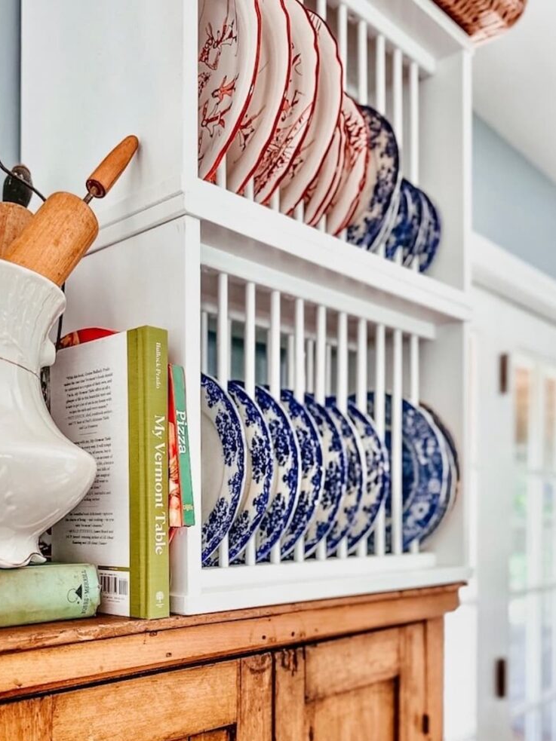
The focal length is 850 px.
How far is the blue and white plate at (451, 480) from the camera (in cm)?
131.8
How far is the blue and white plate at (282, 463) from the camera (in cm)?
104.2
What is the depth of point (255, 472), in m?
1.001
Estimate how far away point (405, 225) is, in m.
1.322
